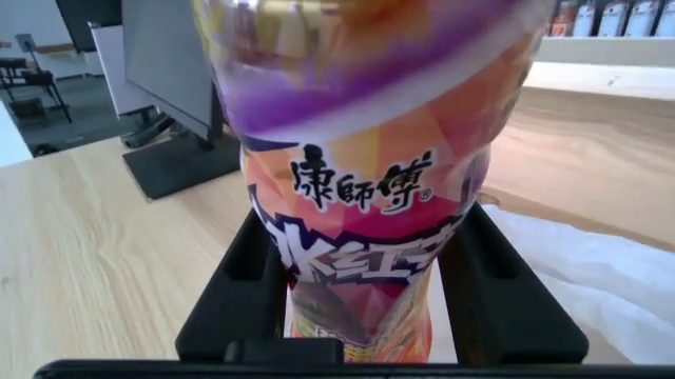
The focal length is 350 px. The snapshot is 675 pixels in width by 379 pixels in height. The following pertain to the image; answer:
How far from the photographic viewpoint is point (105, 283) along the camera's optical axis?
323 millimetres

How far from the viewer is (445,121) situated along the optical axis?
0.183 feet

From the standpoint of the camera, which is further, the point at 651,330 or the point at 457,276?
the point at 651,330

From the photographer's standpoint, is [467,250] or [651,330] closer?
[467,250]

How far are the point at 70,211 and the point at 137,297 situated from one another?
248mm

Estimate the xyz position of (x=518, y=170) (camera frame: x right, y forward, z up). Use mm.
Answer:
(203, 387, 23)

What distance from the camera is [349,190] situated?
63mm

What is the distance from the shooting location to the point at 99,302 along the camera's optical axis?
30.1 centimetres

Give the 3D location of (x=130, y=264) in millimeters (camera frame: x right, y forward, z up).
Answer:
(-209, 345, -75)

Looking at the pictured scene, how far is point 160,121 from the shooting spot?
703mm

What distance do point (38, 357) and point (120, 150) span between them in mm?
482

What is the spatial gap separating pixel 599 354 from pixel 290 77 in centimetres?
24.2

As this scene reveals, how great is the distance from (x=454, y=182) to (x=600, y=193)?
0.357m

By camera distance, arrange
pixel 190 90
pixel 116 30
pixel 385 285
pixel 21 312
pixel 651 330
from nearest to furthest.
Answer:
pixel 385 285
pixel 651 330
pixel 21 312
pixel 190 90
pixel 116 30

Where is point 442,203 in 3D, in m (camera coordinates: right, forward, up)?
(0.021, 0.069, -0.003)

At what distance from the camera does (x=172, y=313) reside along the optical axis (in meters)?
0.284

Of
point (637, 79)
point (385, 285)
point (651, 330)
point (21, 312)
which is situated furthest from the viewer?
point (21, 312)

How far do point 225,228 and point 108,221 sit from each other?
0.532 ft

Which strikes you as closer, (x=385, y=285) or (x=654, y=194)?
(x=385, y=285)

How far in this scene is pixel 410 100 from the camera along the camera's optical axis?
52 millimetres

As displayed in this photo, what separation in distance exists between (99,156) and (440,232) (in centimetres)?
73.4

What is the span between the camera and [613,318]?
0.196m

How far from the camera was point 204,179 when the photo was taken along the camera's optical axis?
0.490 metres
